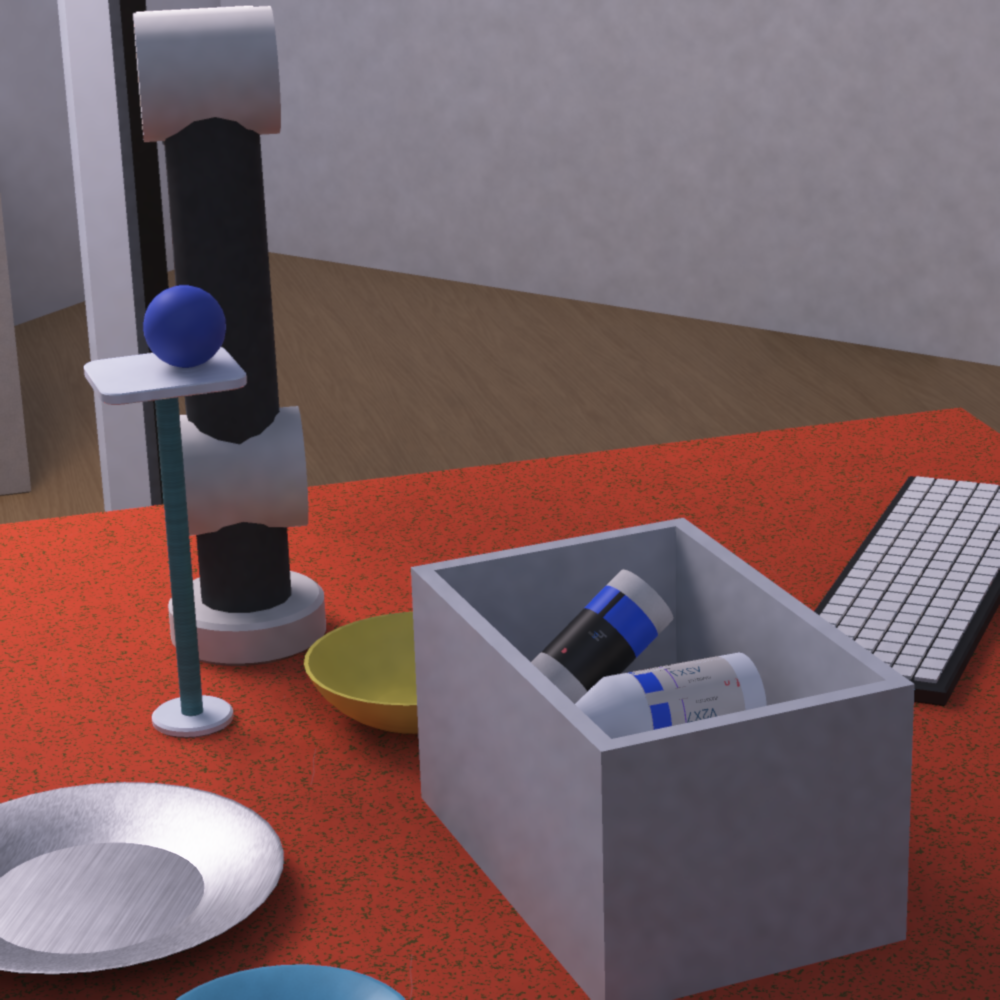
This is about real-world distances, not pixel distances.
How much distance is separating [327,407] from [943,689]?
2857 millimetres

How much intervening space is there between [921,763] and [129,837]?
0.55 m

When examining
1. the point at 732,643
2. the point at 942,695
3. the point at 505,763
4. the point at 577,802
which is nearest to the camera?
the point at 577,802

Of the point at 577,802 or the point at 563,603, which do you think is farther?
the point at 563,603

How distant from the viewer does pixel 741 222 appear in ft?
16.00

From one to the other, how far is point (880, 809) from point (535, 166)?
3.79 metres

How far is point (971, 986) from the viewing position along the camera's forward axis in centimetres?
142.8

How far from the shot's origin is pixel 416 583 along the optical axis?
1604 mm

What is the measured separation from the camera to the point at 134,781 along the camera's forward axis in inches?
67.14

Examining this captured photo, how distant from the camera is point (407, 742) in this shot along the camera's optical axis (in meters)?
1.75

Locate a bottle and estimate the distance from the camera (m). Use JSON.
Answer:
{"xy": [604, 636], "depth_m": 1.565}

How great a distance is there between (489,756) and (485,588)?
14.1 cm

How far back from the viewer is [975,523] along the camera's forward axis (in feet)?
6.79

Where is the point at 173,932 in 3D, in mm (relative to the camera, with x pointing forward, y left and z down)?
(1499, 200, 265)

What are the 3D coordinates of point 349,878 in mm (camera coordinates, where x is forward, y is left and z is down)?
(1569, 97, 243)

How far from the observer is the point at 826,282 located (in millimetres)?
4810

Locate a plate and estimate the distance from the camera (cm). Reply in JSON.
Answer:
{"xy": [126, 874], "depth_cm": 157.4}

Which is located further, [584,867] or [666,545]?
[666,545]

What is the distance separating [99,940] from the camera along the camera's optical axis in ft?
4.92
